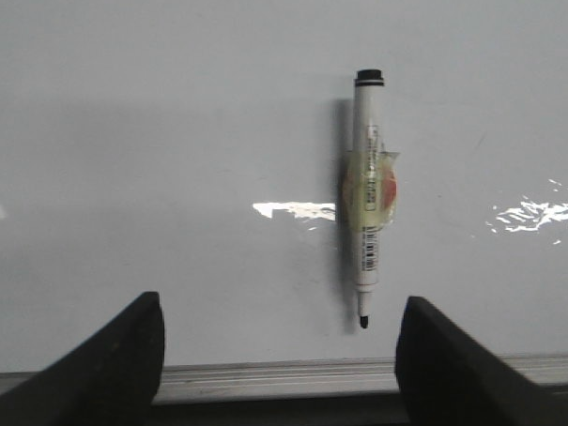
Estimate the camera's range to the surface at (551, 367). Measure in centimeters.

28.8 cm

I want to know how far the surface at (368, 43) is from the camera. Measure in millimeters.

256 mm

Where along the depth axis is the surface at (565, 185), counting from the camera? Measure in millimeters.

279 mm

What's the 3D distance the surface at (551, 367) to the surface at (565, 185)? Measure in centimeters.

11.1 cm

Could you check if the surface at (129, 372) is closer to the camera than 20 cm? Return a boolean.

True

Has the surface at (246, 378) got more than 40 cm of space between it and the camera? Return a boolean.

False

